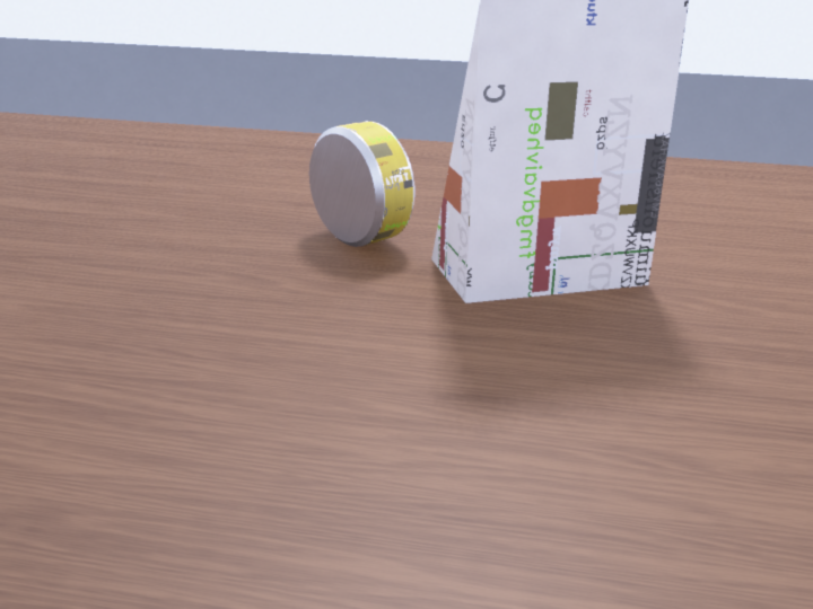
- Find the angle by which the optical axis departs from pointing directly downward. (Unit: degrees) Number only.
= 65
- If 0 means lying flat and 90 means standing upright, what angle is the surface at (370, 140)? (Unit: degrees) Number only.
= 28
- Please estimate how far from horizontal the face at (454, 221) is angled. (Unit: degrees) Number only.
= 90
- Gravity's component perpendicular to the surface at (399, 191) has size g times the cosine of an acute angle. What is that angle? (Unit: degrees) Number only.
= 82
